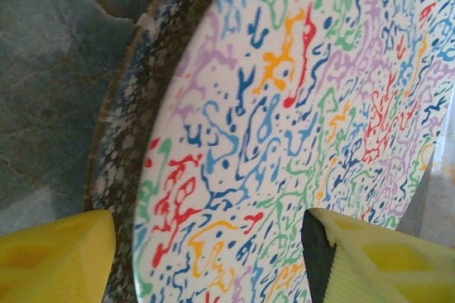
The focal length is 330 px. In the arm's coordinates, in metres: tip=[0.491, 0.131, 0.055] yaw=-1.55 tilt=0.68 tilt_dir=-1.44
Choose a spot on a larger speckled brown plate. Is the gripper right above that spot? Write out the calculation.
Larger speckled brown plate: at (125, 122)
Going straight down, the gripper lands at: (169, 196)
Offset right in the picture ≈ -0.010 m
Offset up in the picture ≈ 0.028 m
Picture right, in the arm's axes = (cos(yaw), sin(yaw)) = (cos(-1.55), sin(-1.55)) = (0.021, -1.000)
Picture up, in the arm's axes = (-sin(yaw), cos(yaw)) = (1.000, 0.021)
Move = offset right × picture right + offset up × picture up = -0.010 × (0.021, -1.000) + 0.028 × (1.000, 0.021) = (0.028, 0.011) m
Target = tip + move = (0.491, 0.131) + (0.028, 0.011) = (0.519, 0.142) m
Distance to move = √(0.028² + 0.011²) = 0.030 m
Lined up (within 0.02 m)? 0.030 ≥ 0.02, so no
